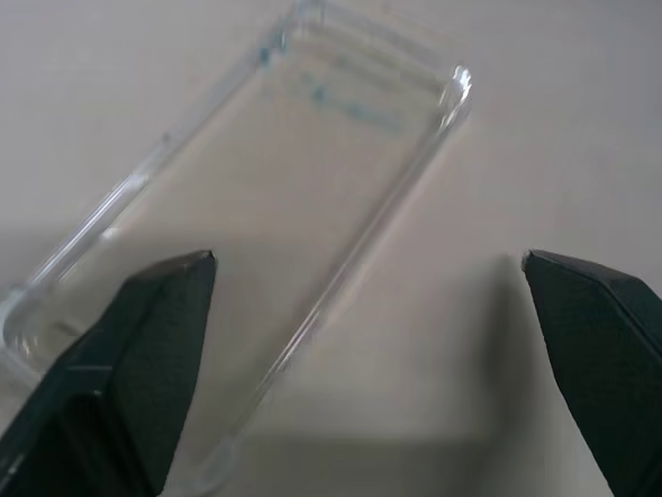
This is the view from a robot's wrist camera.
Q1. depth of pixel <366, 357>
A1. The depth is 0.099 m.

Q2. Please determine whether pixel <288, 432> is closer to the camera than pixel <413, 171>. True or false?
A2. True.

Q3. Let me know the depth of the case located at <251, 201>.
A3. It's roughly 0.113 m from the lens.

Q4. Report the depth value at pixel <415, 69>.
A4. Looks like 0.131 m.

Q5. Judging from the image, how far is pixel <436, 473> from the case located at <251, 201>?
A5. Close to 0.075 m.

